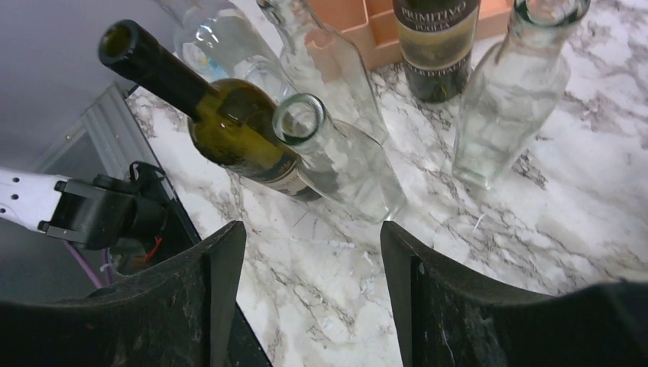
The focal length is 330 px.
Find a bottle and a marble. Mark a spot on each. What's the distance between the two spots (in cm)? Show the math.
Bottle: at (228, 108), depth ≈ 24.8 cm
Marble: at (547, 233), depth ≈ 34.6 cm
Gap in the image plane ≈ 32.5 cm
Depth gap = 34.6 − 24.8 = 9.8 cm
Straight-line distance = √(gap in the image plane² + depth gap²) = √(32.5² + 9.8²) = 33.9 cm
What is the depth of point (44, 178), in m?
0.366
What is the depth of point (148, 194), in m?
0.517
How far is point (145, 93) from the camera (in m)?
0.581
